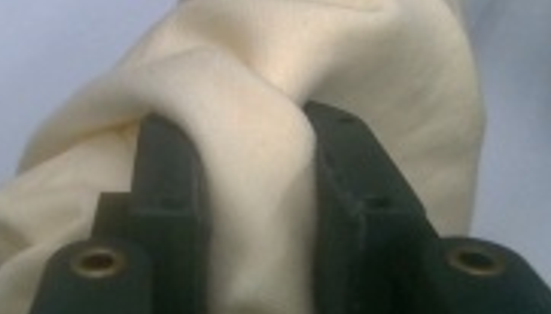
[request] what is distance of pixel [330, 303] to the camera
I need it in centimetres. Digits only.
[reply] 8.6
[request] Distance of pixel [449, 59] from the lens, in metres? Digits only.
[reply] 0.129
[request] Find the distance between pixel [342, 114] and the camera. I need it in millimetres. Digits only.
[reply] 105
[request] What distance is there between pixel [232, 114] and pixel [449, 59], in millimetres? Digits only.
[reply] 54
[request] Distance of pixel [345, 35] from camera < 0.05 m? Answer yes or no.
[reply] no
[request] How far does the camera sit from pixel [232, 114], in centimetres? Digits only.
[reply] 9.3
